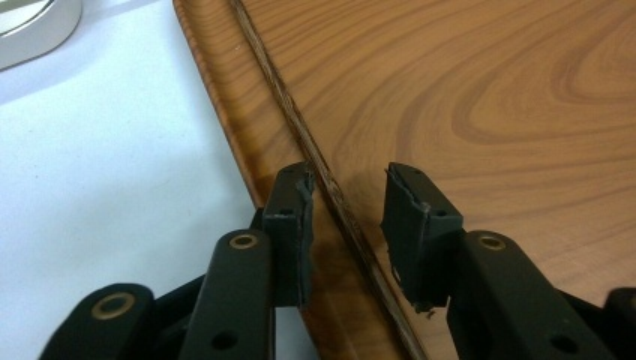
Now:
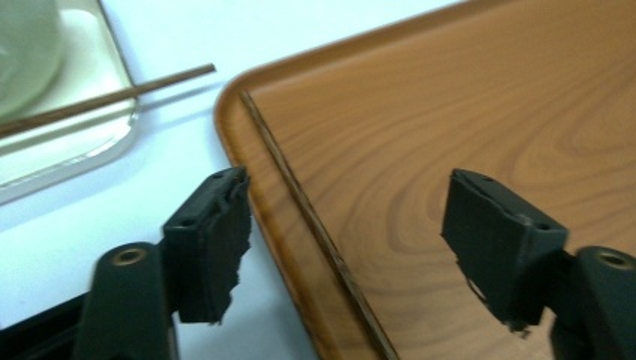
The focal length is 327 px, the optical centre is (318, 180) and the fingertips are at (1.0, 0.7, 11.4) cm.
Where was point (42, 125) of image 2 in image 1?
out of view
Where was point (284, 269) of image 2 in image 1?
[255, 188]
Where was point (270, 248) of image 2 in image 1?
[240, 163]
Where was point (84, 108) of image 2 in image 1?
out of view
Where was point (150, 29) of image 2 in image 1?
out of view
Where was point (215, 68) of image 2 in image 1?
out of view
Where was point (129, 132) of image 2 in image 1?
[62, 13]
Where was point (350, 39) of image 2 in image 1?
out of view
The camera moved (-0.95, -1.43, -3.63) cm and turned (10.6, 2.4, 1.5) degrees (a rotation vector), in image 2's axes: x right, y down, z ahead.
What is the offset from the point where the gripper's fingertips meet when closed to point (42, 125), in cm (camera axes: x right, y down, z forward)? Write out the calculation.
Match in image 1: out of view, so can't triangulate
Estimated depth ≈ 16.2 cm
Right of the camera = (x − centre x) × depth ÷ focal length = (42 − 318) × 16.2 ÷ 327 = -13.7 cm
Down from the camera = (y − centre y) × depth ÷ focal length = (125 − 180) × 16.2 ÷ 327 = -2.7 cm
From the fingertips = (right, down, depth) − fingertips = (-13.7, -2.7, 16.2) − (1.0, 0.7, 11.4) = (-14.7, -3.4, 4.8) cm
Is that point where the fingertips would close? no
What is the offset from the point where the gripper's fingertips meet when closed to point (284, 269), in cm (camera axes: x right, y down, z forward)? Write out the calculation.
Match in image 1: (255, 188)
Lens distortion: small
Without the rotation = (255, 188) rotated by (-10.6, -2.4, -1.5) degrees = (240, 252)
Shift in x = 240 − 284 = -44 px
Pixels from centre = 240 − 318 = -78 px
Depth = (focal length × move right − pixels from centre × move ahead) ÷ shift = (327 × (-0.95) − (-78) × (-3.63)) ÷ (-44) = (-310.65 − 283.14) ÷ (-44) = -593.79 ÷ (-44) = 13.5 cm
Right of the camera = (x − centre x) × depth ÷ focal length = (284 − 318) × 13.5 ÷ 327 = -1.4 cm
Down from the camera = (y − centre y) × depth ÷ focal length = (269 − 180) × 13.5 ÷ 327 = 3.7 cm
From the fingertips = (right, down, depth) − fingertips = (-1.4, 3.7, 13.5) − (1.0, 0.7, 11.4) = (-2.4, 3.0, 2.1) cm
Is that point where the fingertips would close? no
